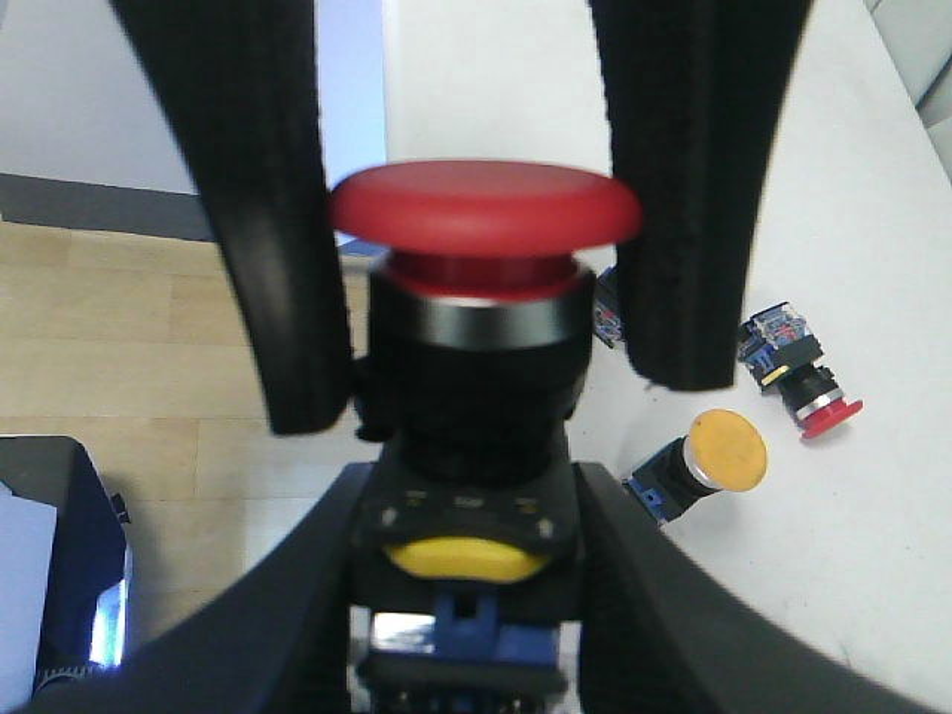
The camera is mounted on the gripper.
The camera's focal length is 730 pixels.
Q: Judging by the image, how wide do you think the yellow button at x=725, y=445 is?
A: About 3.8 cm, judging by the image.
